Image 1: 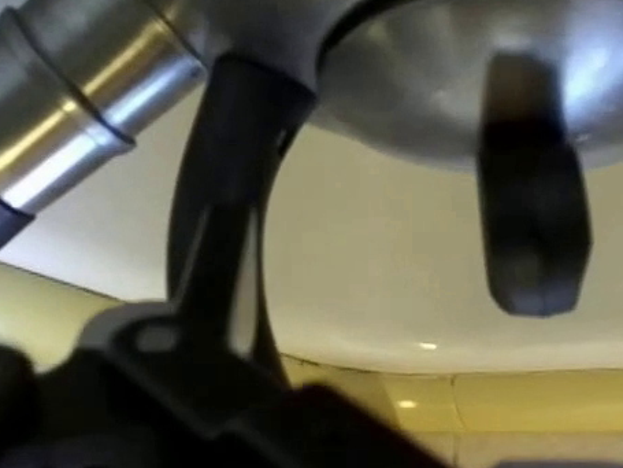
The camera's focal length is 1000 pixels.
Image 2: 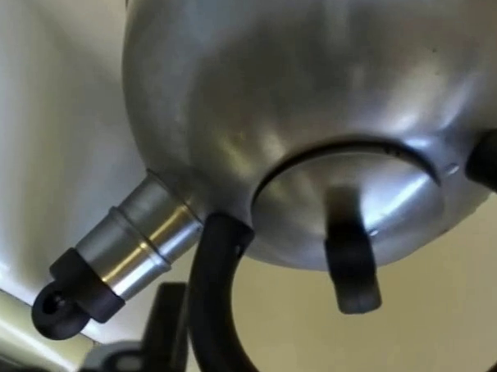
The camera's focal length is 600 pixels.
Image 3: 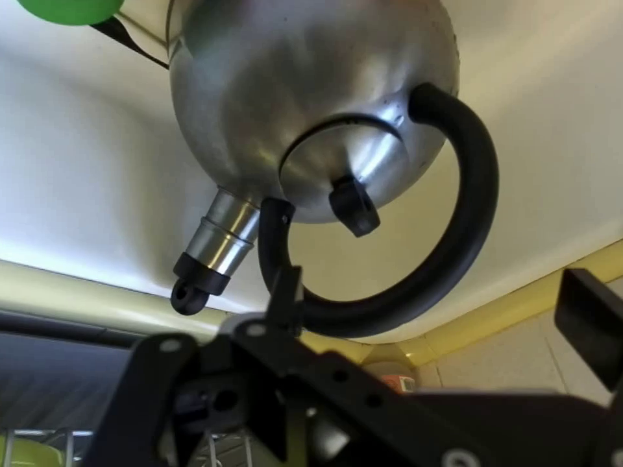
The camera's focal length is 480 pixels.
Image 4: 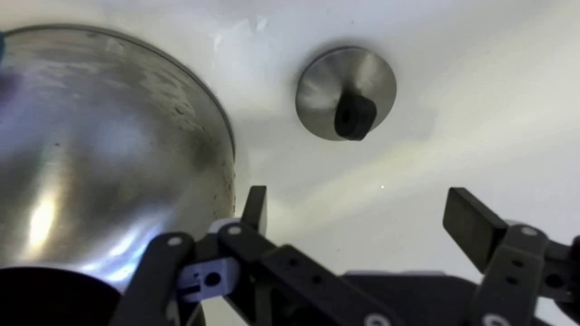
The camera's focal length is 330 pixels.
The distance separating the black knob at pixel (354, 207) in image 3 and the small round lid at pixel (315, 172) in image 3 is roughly 3.0 centimeters.
